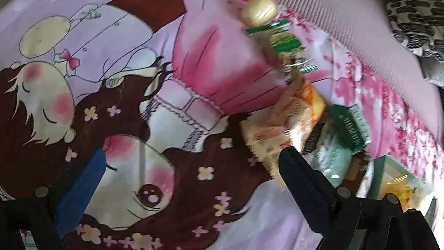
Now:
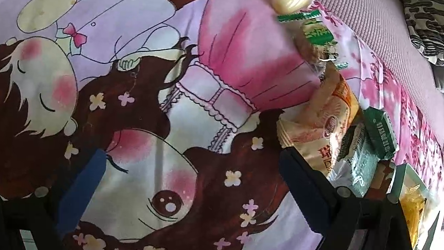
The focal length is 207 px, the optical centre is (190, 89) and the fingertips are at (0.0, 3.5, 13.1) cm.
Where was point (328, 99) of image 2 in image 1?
[289, 100]
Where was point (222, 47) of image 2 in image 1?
[193, 62]
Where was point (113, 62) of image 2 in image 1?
[102, 81]
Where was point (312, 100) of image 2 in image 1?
[278, 102]
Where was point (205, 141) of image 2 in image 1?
[179, 142]
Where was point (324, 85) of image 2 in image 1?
[289, 88]
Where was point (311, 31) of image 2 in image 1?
[277, 40]
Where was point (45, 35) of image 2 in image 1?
[45, 60]
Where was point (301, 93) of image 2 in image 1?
[268, 97]
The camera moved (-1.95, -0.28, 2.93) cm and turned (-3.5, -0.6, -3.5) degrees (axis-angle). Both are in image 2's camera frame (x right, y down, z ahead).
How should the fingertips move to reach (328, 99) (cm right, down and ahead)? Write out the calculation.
Same point in image 1: (289, 100)
Lens distortion: too large to triangulate
Estimated depth ~ 13.2 cm
Right of the camera ~ 10.4 cm
Down from the camera ~ 0.7 cm
From the fingertips = (right, down, depth) - fingertips = (10.4, 0.7, 13.2) - (0.0, 3.5, 13.1) = (10.4, -2.8, 0.1) cm
Between the fingers? no
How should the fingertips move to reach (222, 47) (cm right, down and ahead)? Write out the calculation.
Same point in image 1: (193, 62)
Lens distortion: small
Corrected for the turn = (193, 62) rotated by (3.5, 0.6, 3.5) degrees = (197, 49)
Parallax in x = 197 - 222 = -25 px
Pixels from centre = 197 - 190 = 7 px
Depth = (focal length * move right - pixels from centre * move ahead) / parallax = (207 * (-1.95) - 7 * 2.93) / (-25) = (-403.65 - 20.51) / (-25) = -424.16 / (-25) = 17.0 cm
Right of the camera = (x - centre x) * depth / focal length = (222 - 190) * 17.0 / 207 = 2.6 cm
Down from the camera = (y - centre y) * depth / focal length = (47 - 89) * 17.0 / 207 = -3.4 cm
From the fingertips = (right, down, depth) - fingertips = (2.6, -3.4, 17.0) - (0.0, 3.5, 13.1) = (2.6, -6.9, 3.9) cm
Between the fingers? no
